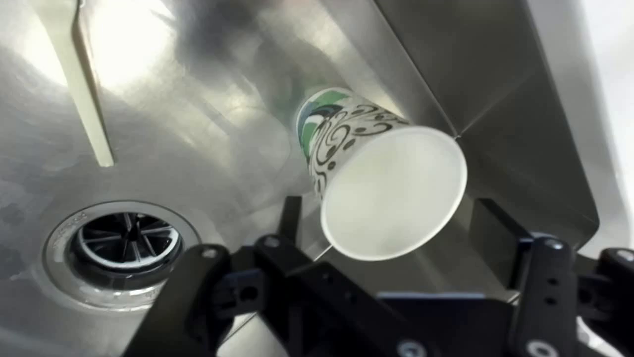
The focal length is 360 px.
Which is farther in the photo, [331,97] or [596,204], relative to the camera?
[331,97]

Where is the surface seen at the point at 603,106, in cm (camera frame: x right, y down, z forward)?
(10.9, -2.8, 14.0)

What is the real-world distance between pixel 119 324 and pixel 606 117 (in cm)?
38.5

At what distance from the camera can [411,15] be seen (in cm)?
24.1

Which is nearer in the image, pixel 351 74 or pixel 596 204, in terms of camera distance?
pixel 596 204

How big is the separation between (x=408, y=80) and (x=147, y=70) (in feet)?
0.635

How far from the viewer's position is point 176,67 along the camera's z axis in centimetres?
23.8

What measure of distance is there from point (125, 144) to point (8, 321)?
0.624ft

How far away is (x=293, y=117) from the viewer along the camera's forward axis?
0.925 ft

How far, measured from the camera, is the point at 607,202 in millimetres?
187

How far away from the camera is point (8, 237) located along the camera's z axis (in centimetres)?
26.3

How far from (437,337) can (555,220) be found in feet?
0.644

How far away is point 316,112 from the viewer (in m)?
0.255

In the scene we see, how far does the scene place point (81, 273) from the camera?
1.008 ft

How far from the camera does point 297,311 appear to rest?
9.6 centimetres

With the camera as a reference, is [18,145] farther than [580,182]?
Yes

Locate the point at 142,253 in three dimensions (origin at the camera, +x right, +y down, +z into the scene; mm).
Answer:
(-162, 67, 333)
